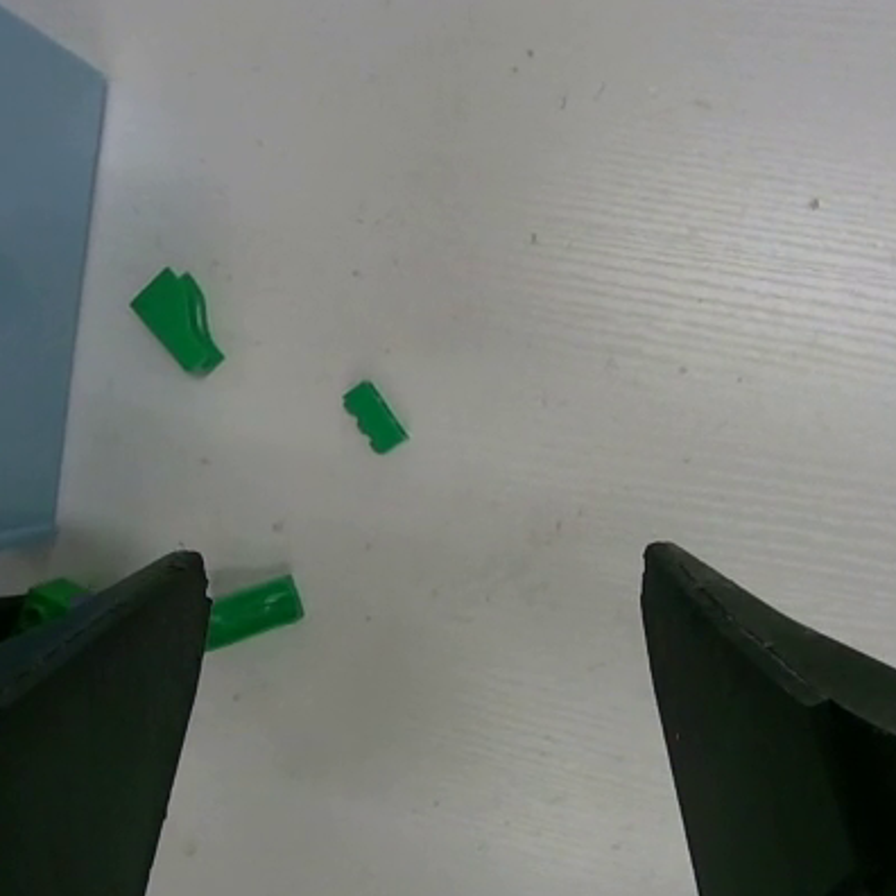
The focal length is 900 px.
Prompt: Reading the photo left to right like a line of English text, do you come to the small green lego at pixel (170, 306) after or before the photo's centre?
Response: before

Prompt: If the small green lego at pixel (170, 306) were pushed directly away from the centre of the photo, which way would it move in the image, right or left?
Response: left

